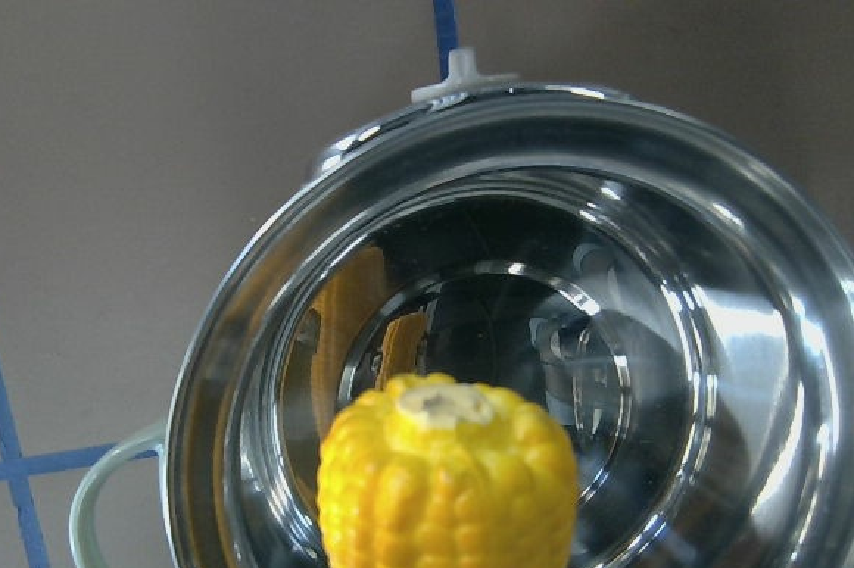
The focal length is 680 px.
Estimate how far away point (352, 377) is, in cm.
30.8
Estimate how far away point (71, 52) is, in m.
0.31
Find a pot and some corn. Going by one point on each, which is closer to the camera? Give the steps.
Pot: pixel (570, 246), depth ≈ 30.0 cm
Corn: pixel (446, 477), depth ≈ 11.7 cm
Compare the depths: 11.7 < 30.0
Answer: corn
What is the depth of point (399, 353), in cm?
31.2
